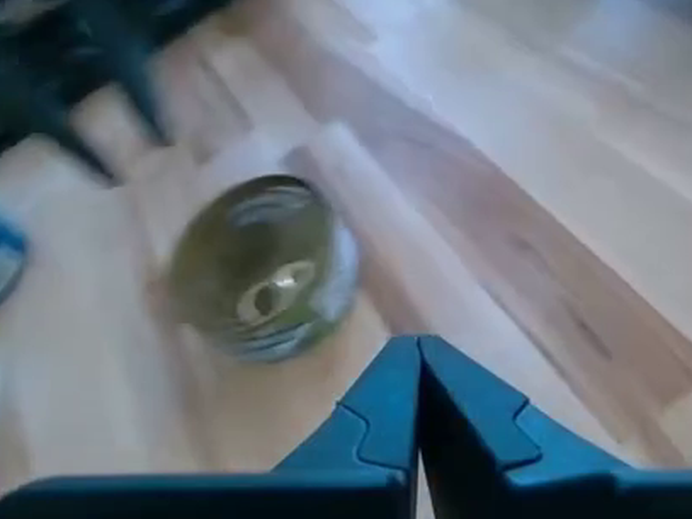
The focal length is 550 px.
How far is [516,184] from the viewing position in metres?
0.253

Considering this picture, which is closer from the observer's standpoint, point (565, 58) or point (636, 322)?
point (636, 322)

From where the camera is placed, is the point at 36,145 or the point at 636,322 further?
the point at 36,145

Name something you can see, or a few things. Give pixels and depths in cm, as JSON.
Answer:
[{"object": "gold-lidded tin", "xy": [267, 271], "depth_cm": 27.4}]

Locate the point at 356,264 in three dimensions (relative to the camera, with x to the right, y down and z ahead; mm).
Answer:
(5, 2, 263)

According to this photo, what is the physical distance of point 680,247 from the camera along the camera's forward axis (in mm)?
206

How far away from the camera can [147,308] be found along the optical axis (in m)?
0.302

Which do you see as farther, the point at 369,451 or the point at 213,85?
the point at 213,85

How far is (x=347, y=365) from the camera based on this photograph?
0.235 m

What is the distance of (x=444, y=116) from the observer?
0.296m

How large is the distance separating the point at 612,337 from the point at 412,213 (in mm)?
109

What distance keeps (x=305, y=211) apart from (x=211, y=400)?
9.6 centimetres

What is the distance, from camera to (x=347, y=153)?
0.309 metres

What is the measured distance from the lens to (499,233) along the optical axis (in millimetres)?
242

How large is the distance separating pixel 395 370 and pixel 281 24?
390 millimetres

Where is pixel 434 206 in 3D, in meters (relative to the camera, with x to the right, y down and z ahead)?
(0.043, -0.025, 0.264)

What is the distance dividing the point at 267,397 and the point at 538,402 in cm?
11.3

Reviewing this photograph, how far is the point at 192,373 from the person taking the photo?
26.4 centimetres
